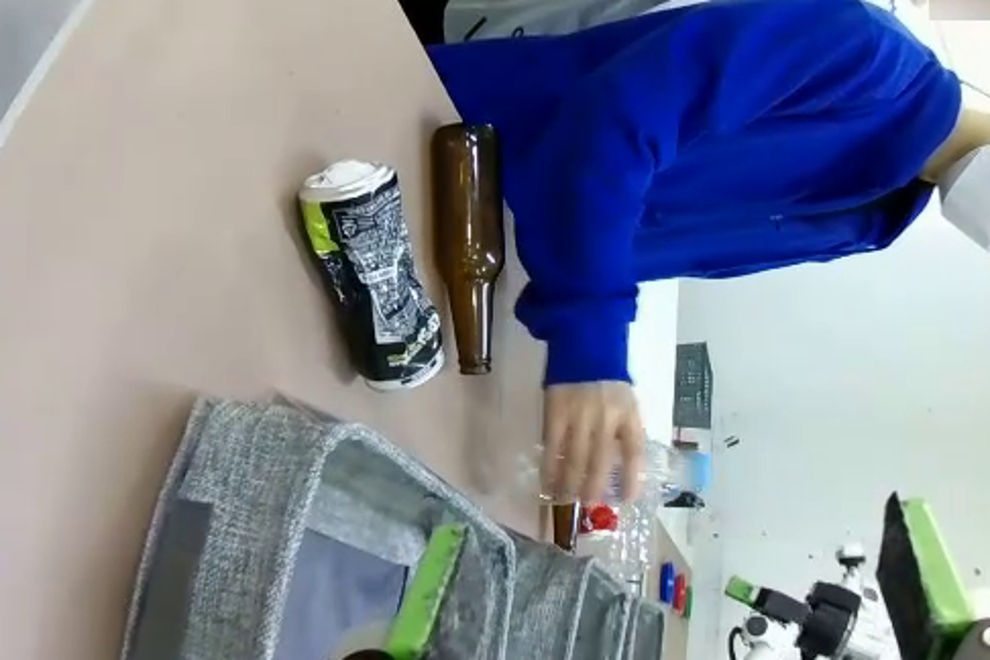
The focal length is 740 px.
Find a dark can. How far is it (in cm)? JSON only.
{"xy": [351, 204], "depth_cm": 38.1}
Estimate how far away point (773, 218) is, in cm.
76.5
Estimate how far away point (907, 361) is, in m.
3.18
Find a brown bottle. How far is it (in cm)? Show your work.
Pixel: (463, 149)
Endpoints: (464, 124), (476, 374)
Size in pixels = sqrt((476 - 464)^2 + (374 - 124)^2) = 250 px
Real size ≈ 19.2 cm
Distance = focal length * real size / size in pixels = 740 * 19.2 / 250 = 56.8 cm
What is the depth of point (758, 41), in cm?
60.3
